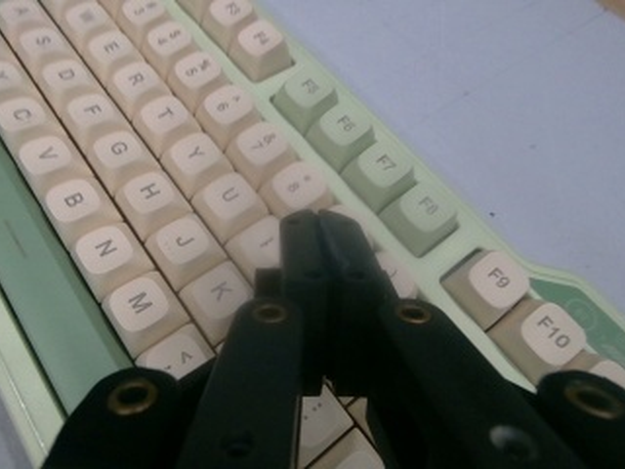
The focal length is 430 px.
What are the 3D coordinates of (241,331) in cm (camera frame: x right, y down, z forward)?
(-1.1, 1.5, 6.7)

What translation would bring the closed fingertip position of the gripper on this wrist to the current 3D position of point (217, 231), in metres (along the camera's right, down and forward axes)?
(-0.028, -0.007, 0.011)

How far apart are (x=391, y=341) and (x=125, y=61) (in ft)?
0.44

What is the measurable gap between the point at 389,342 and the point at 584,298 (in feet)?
0.31

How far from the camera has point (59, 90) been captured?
13.4cm

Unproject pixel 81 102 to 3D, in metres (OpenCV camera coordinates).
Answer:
(-0.076, -0.043, 0.133)

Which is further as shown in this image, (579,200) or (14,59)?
(579,200)

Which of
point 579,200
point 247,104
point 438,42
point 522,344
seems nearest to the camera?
point 522,344

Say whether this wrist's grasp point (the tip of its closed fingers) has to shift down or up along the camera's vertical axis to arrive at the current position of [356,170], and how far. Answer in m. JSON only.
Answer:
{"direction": "up", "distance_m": 0.027}

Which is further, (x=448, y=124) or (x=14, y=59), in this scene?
(x=448, y=124)

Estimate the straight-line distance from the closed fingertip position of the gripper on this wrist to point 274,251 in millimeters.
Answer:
13

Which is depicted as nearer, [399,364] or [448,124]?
[399,364]

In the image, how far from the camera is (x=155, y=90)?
0.461 feet

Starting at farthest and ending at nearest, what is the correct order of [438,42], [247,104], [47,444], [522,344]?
1. [438,42]
2. [247,104]
3. [522,344]
4. [47,444]

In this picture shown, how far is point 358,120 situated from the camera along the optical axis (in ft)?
0.46

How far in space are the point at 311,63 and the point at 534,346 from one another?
12.2 centimetres

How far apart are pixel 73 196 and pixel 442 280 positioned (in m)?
0.11

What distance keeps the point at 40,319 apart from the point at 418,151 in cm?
16.0

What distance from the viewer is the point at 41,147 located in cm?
12.3

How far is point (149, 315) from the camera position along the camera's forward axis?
0.349 feet

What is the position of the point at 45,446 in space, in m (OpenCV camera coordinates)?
(-0.062, 0.050, 0.094)

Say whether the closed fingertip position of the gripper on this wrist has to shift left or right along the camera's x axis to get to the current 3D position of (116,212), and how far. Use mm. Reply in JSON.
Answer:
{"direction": "left", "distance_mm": 58}

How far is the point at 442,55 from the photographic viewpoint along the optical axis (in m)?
0.23

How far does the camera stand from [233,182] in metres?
0.13

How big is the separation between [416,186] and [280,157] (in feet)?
0.14

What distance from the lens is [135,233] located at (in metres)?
0.12

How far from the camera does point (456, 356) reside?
0.210 ft
